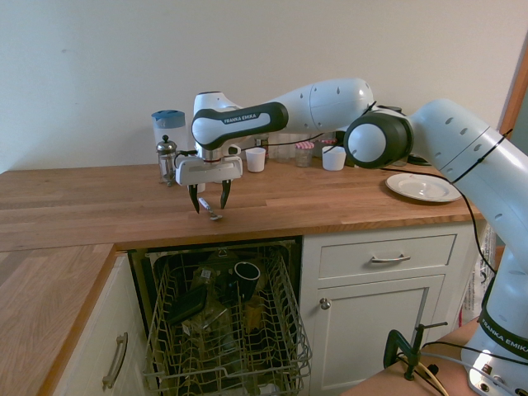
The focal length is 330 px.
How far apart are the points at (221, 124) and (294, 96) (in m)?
0.179
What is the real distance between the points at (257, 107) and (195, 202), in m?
0.391
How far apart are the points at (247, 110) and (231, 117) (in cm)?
4.4
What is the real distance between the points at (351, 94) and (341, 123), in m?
0.060
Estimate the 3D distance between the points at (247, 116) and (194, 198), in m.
0.354
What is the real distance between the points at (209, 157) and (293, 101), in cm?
32.2
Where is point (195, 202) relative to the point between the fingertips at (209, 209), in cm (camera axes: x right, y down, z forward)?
-3.4, -2.1, -4.5
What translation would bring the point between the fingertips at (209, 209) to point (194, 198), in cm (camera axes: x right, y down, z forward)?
-3.8, -3.4, -5.3
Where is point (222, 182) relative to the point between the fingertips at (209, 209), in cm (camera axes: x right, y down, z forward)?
4.0, -8.2, -1.3
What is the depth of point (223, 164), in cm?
97.5
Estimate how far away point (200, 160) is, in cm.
93.1
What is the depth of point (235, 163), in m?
0.990
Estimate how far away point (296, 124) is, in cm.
70.6
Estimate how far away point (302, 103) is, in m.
0.687
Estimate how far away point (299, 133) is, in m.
0.731
